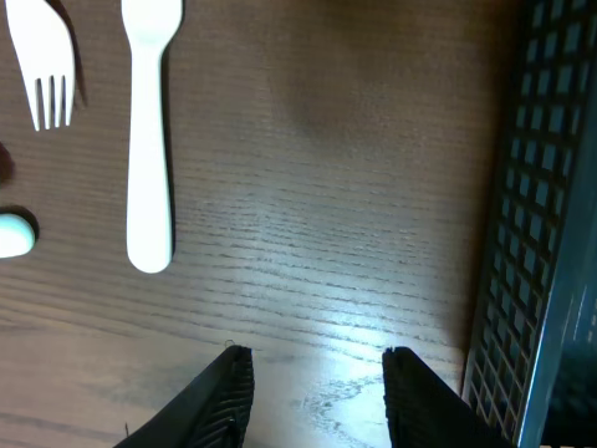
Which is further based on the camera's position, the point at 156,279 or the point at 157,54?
the point at 156,279

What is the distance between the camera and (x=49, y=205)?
0.677 feet

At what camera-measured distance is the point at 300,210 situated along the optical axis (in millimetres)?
198

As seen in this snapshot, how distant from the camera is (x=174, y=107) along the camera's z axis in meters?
0.188

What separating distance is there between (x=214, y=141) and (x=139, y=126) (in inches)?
1.33

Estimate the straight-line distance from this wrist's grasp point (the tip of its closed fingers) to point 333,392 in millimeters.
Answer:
147

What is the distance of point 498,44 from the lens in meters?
0.170

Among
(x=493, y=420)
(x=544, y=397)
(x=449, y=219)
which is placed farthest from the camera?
(x=449, y=219)

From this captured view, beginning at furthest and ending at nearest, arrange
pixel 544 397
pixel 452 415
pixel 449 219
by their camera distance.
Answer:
pixel 449 219, pixel 544 397, pixel 452 415

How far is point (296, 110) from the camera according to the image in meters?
0.184

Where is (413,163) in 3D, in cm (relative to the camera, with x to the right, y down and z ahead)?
(5.4, -2.8, 18.7)

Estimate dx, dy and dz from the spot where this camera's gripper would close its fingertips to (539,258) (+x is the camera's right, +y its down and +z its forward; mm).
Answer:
(76, -23, 33)

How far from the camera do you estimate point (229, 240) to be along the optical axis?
0.205 meters

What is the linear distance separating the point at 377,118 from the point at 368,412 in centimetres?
16.3

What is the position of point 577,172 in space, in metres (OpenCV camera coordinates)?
(0.075, -0.014, 0.104)

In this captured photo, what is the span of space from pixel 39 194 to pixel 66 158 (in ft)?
0.082

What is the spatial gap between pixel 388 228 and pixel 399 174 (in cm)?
2.7

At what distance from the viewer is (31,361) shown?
0.235m

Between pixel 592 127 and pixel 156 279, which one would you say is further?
pixel 156 279

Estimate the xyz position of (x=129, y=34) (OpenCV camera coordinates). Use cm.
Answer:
(-7.3, -8.2, 17.6)

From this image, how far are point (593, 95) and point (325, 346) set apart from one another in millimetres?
167

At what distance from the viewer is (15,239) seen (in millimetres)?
205

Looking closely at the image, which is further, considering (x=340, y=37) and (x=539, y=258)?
(x=340, y=37)

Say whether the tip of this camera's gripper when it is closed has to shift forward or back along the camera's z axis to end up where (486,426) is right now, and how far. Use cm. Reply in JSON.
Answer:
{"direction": "back", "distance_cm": 3.6}

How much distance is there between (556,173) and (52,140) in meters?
0.212

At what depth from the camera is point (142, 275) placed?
0.703 ft

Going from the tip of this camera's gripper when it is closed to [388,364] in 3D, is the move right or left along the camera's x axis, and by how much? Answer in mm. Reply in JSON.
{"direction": "right", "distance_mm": 18}
